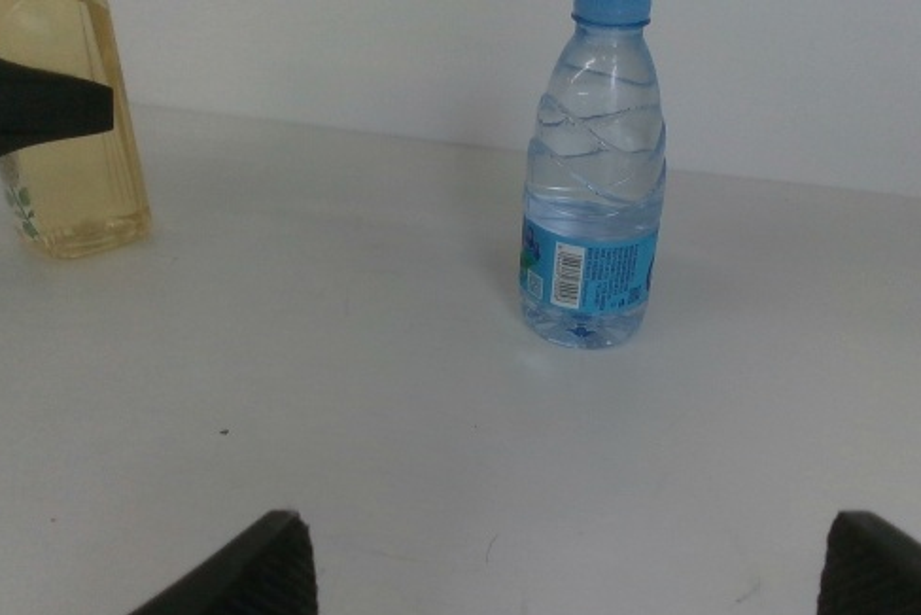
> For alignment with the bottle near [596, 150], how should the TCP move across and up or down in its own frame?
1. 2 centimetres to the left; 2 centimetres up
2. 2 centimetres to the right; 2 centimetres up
2
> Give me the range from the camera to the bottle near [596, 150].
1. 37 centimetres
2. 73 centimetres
1
